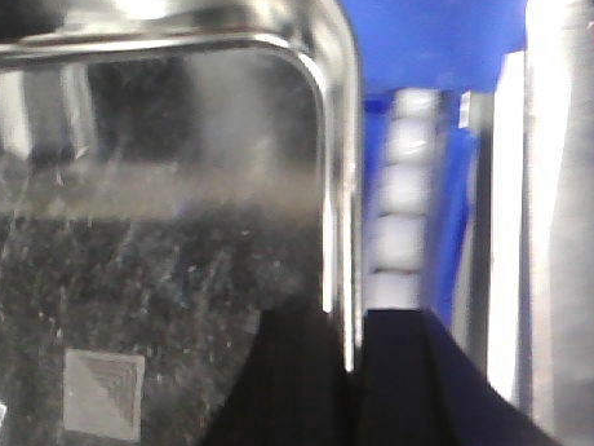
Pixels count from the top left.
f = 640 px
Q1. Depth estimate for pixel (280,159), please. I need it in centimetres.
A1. Approx. 16.0 cm

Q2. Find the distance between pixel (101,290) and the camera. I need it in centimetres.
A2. Approx. 16.9 cm

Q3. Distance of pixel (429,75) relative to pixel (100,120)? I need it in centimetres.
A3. Approx. 24.4 cm

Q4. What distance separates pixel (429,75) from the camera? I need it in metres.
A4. Approx. 0.372 m

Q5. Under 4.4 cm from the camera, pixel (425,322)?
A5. No

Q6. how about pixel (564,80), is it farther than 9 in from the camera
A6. Yes

